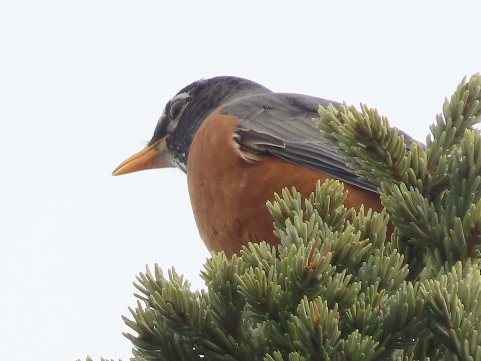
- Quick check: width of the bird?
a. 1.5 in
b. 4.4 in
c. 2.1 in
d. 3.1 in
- d
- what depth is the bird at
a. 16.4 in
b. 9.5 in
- a
